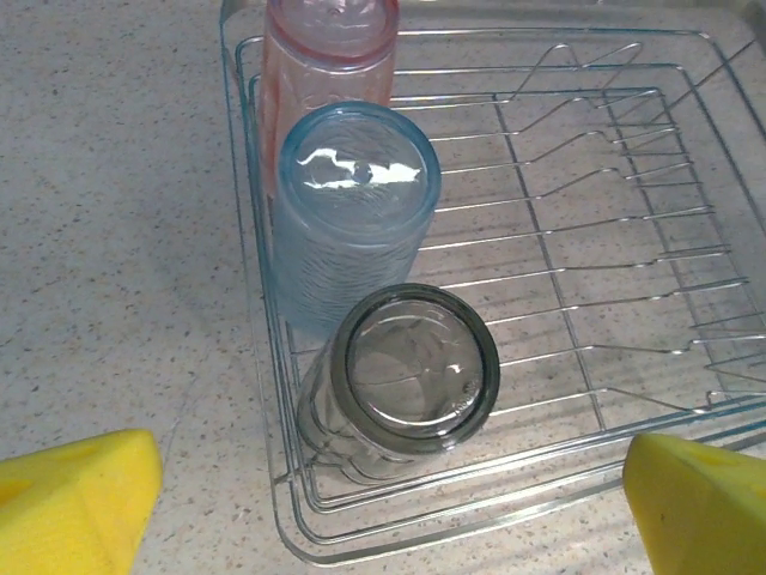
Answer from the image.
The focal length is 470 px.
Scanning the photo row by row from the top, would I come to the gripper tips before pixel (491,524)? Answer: yes
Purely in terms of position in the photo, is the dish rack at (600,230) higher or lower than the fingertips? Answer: higher
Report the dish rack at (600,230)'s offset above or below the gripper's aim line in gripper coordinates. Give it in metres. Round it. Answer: down 0.06 metres
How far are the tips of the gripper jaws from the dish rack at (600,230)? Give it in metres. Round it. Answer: 0.36 metres
